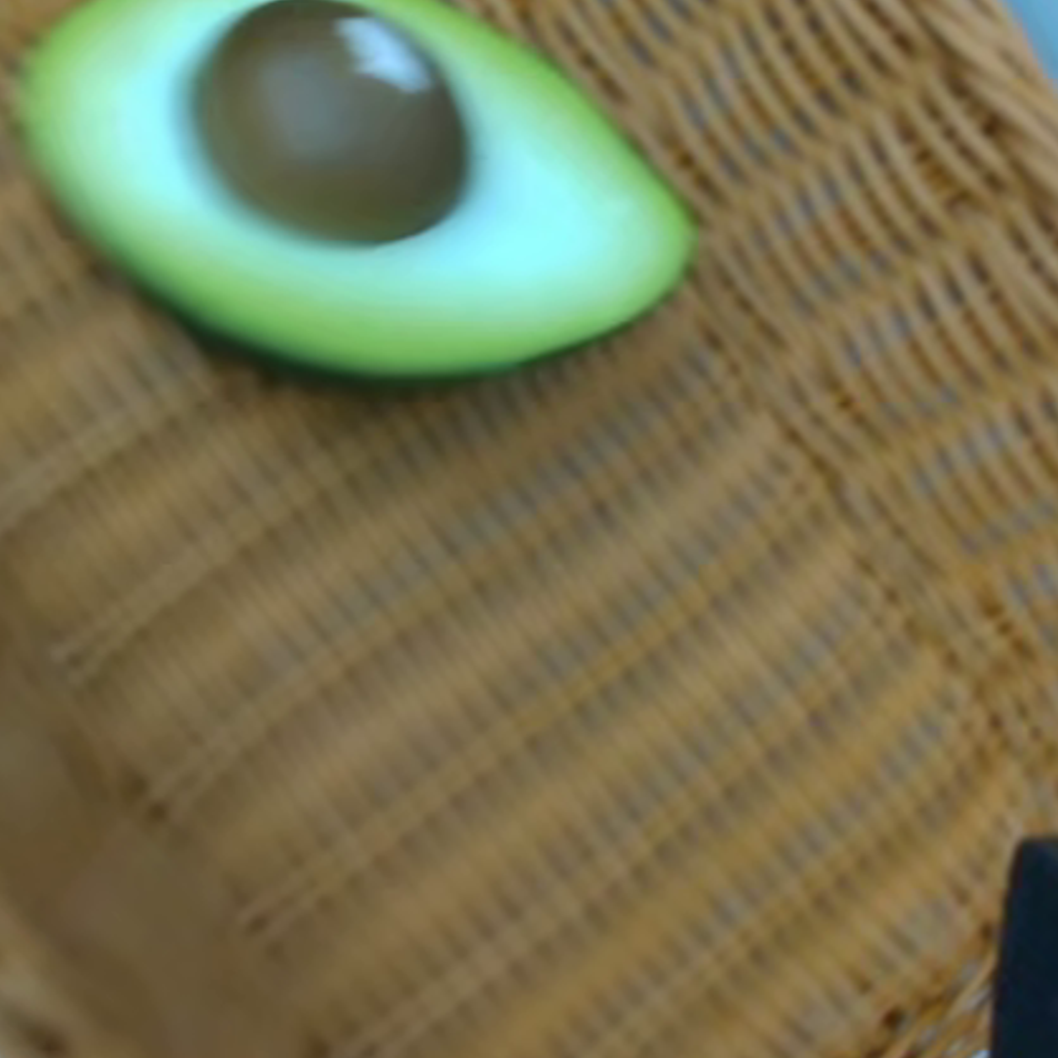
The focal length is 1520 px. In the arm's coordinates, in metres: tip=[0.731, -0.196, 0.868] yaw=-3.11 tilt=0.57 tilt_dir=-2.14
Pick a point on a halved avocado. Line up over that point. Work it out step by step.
Halved avocado: at (353, 158)
Where the gripper would land: (152, 797)
Gap right in the image ~ 0.017 m
Gap up in the image ~ 0.084 m
Image right, in the arm's axes = (cos(yaw), sin(yaw)) = (cos(-3.11), sin(-3.11)) = (-1.000, -0.032)
Image up, in the arm's axes = (-sin(yaw), cos(yaw)) = (0.032, -1.000)
Move = gap right * image right + gap up * image up = 0.017 * (-1.000, -0.032) + 0.084 * (0.032, -1.000) = (-0.014, -0.085) m
Target = tip + move = (0.731, -0.196) + (-0.014, -0.085) = (0.717, -0.281) m
Length of the move = sqrt((-0.014)**2 + (-0.085)**2) = 0.086 m
Lined up before moving (within 0.02 m)? 0.086 >= 0.02, so no
